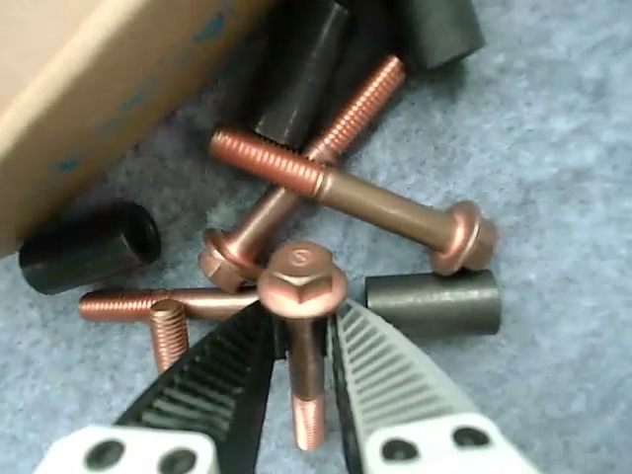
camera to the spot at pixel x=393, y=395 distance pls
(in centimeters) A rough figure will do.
9 centimetres.
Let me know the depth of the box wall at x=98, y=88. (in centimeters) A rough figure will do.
8 centimetres.
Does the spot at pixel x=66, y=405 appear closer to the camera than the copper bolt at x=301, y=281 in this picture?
Nope.
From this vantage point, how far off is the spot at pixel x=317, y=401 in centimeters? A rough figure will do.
13 centimetres.
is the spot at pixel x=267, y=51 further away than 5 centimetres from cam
Yep.
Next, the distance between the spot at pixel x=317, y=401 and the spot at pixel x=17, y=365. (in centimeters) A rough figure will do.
10 centimetres.
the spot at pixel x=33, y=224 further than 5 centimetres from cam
Yep.
